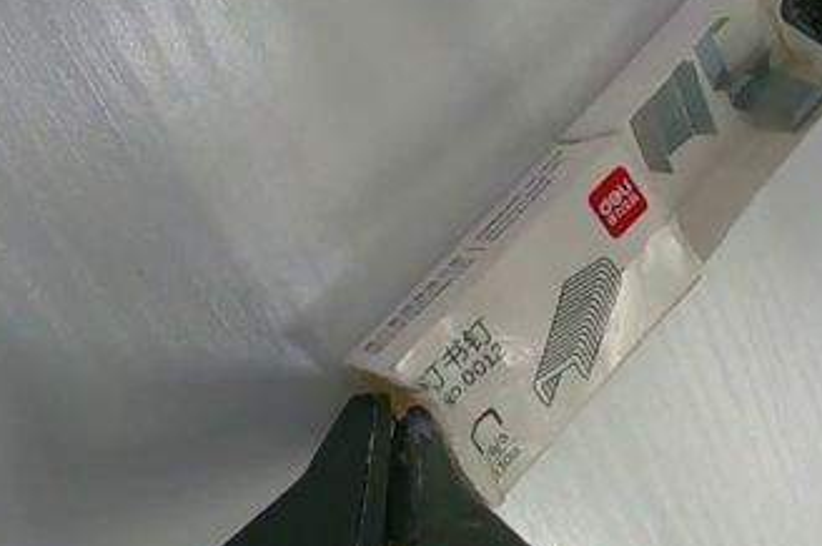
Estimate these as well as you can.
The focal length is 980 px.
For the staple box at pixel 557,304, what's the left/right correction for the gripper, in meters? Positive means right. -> 0.025
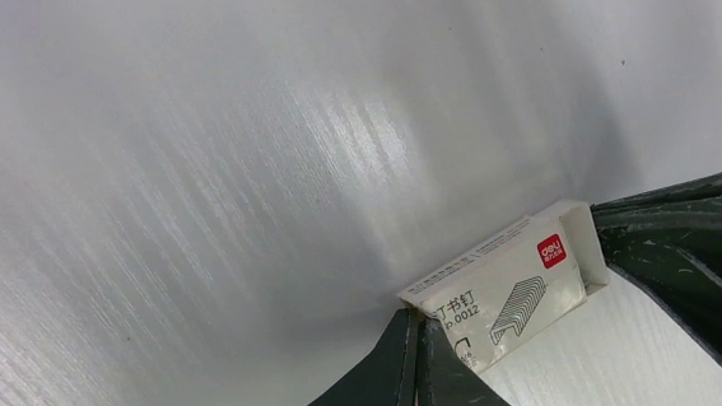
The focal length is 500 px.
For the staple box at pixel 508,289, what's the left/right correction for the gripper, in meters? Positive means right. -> 0.026
